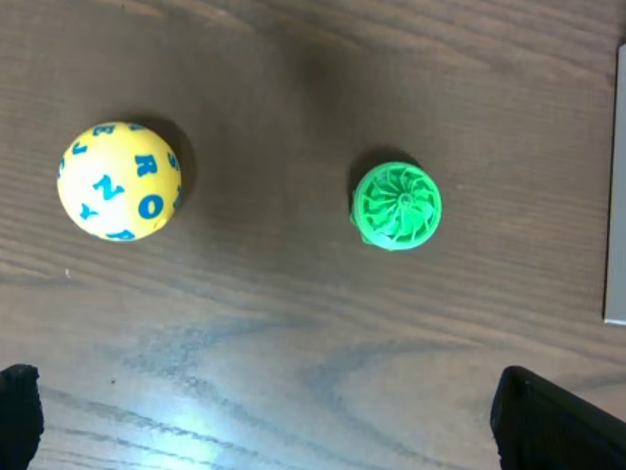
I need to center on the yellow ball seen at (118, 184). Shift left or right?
I'd say left.
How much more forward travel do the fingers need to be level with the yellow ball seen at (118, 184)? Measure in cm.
The yellow ball seen at (118, 184): 14.9 centimeters.
